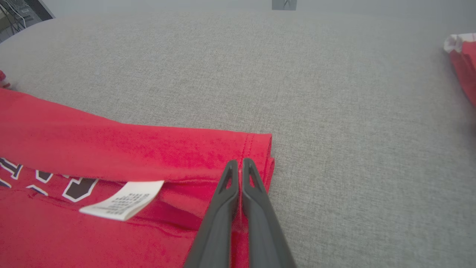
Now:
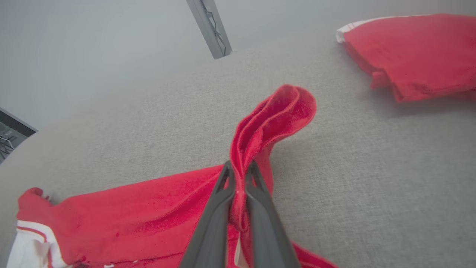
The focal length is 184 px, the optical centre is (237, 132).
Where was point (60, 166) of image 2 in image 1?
[70, 64]
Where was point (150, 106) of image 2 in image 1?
[191, 34]
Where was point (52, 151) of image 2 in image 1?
[64, 43]
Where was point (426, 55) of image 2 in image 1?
out of view
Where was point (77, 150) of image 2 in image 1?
[94, 53]
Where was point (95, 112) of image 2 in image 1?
[123, 17]
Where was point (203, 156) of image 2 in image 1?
[244, 119]
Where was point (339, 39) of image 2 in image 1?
[448, 47]
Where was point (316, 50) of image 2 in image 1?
[414, 47]
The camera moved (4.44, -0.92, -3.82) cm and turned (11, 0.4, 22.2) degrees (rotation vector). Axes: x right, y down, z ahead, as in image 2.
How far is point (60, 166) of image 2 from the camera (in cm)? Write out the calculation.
Match in image 1: (70, 64)
Lens distortion: too large to triangulate
Depth ≈ 30.5 cm
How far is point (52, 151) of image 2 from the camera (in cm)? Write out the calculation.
Match in image 1: (64, 43)
Lens distortion: too large to triangulate
Depth ≈ 36.0 cm
